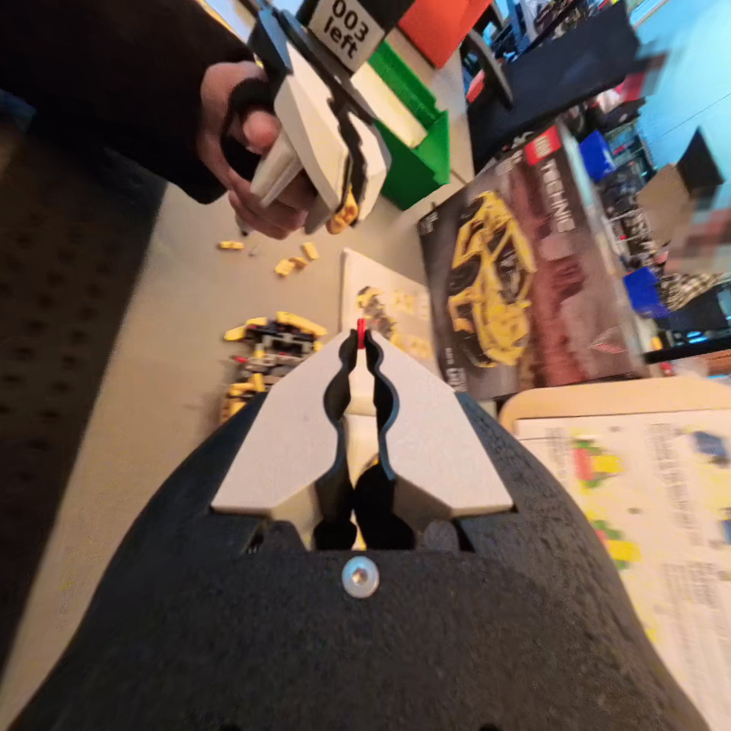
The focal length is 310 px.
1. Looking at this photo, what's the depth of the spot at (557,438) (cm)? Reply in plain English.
From the lens, the spot at (557,438) is about 38.3 cm away.
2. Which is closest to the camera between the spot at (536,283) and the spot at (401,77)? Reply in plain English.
In the comparison between the spot at (536,283) and the spot at (401,77), the closer to the camera is the spot at (536,283).
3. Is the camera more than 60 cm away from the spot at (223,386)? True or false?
false
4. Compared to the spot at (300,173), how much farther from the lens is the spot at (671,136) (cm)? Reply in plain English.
How much farther the spot at (671,136) is than the spot at (300,173) from the camera: 320.7 cm.
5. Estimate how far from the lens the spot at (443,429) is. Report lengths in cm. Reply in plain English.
The spot at (443,429) sits 8.2 cm from the camera.
